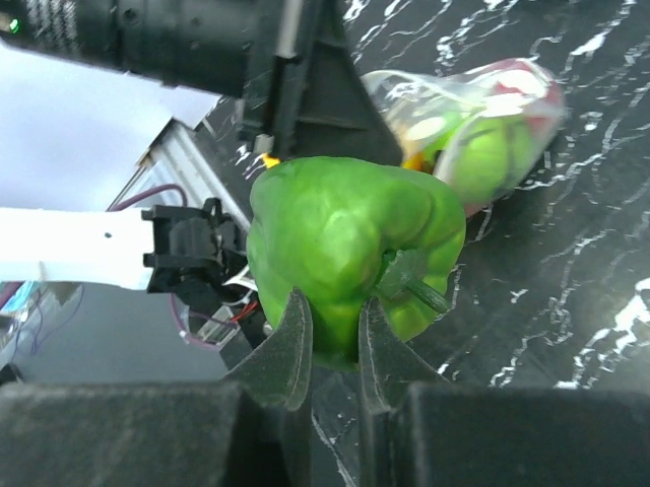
> Checking: how far is point [358, 294] from my camera right now?
A: 28 centimeters
B: 6 centimeters
C: 13 centimeters
C
> In this picture, how far from the camera is point [394, 357]?
A: 6 centimeters
B: 9 centimeters
C: 4 centimeters
D: 14 centimeters
B
> Depth reading at point [122, 40]?
A: 10 centimeters
B: 20 centimeters
C: 37 centimeters
D: 71 centimeters
B
> please estimate depth for point [180, 285]
A: 42 centimeters
B: 91 centimeters
C: 62 centimeters
D: 29 centimeters
A
> What is the distance between the camera and point [648, 172]?
A: 9 centimeters
B: 67 centimeters
C: 18 centimeters
D: 34 centimeters
D
> Point [28, 305] is how far from the camera?
A: 78 centimeters
B: 19 centimeters
C: 38 centimeters
A
> What's the depth of point [84, 331] in this frame?
A: 68 centimeters
B: 143 centimeters
A
